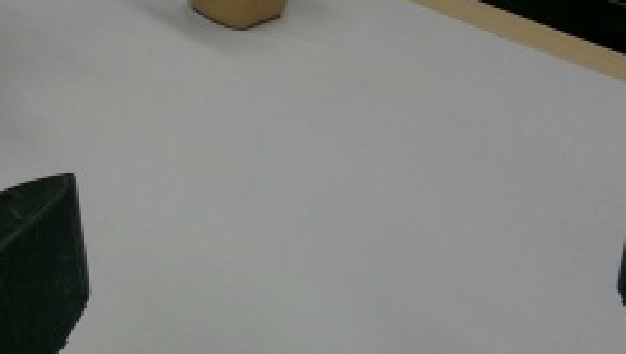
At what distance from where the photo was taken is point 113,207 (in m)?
0.27

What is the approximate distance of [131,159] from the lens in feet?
0.96

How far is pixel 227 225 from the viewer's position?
0.26 meters

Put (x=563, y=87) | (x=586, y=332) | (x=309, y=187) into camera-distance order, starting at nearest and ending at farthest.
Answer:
(x=586, y=332) → (x=309, y=187) → (x=563, y=87)

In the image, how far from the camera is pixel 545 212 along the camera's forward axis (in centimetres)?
28.1

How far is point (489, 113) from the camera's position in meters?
0.35

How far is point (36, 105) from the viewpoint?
325 millimetres

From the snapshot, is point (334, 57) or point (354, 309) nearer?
point (354, 309)

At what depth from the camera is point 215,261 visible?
243 millimetres

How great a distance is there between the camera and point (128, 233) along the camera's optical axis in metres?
0.25

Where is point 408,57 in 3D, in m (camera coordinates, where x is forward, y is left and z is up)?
(0.402, -0.069, 0.087)

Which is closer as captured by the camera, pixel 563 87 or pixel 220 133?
pixel 220 133

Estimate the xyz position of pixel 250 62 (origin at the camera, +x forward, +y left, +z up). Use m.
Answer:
(0.384, 0.044, 0.080)

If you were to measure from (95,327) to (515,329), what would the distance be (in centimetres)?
16.6

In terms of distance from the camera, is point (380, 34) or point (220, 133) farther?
point (380, 34)

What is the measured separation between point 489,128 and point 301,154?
0.389 feet

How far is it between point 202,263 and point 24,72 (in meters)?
0.21

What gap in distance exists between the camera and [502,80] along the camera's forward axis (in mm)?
383

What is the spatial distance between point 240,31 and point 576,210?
26.5cm

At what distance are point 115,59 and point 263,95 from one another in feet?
0.36

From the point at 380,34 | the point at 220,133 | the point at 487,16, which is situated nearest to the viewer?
the point at 220,133

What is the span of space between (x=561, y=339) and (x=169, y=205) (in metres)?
0.18

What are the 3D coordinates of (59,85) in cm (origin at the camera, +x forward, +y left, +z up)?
(34.5, 16.0, 5.8)
